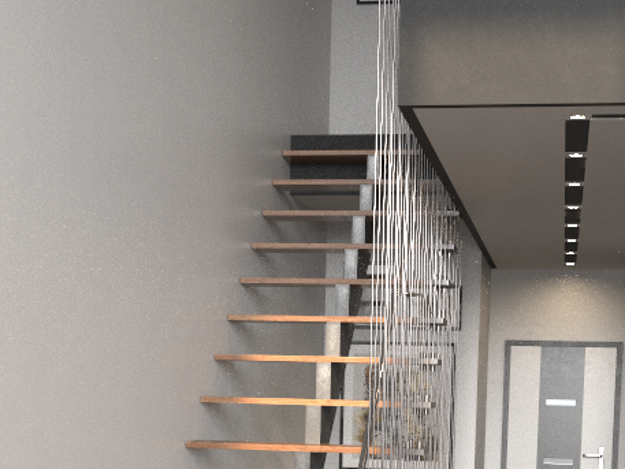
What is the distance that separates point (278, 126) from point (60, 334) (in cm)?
359

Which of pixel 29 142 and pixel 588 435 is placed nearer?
pixel 29 142

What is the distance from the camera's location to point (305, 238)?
8594 mm

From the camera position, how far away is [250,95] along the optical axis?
7185mm

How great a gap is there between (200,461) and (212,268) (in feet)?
3.31

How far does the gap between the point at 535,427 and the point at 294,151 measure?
11.7 feet

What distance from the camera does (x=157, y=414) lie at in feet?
17.9

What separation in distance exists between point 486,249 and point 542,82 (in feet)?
14.7

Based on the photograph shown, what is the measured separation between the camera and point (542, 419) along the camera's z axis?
996 cm

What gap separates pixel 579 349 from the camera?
32.7ft

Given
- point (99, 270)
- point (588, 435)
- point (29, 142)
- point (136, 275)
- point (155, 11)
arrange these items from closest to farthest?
point (29, 142) → point (99, 270) → point (136, 275) → point (155, 11) → point (588, 435)

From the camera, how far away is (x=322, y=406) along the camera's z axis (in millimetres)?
5991

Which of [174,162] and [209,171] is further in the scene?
[209,171]

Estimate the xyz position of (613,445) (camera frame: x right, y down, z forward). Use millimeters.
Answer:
(2515, 1720, 9811)

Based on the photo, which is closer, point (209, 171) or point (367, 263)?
point (209, 171)

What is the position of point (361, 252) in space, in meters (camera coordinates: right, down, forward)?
(0.29, 0.11, 7.14)

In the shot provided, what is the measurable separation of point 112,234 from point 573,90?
1.89 metres

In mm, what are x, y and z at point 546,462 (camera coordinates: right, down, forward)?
(1974, 1889, 9911)

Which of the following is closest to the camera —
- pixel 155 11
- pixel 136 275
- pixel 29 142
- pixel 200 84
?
pixel 29 142

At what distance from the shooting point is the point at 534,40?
453cm

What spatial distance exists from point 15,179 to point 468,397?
17.8 ft

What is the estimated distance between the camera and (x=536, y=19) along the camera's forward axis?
4.54 metres

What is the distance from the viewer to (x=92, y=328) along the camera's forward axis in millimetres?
4749
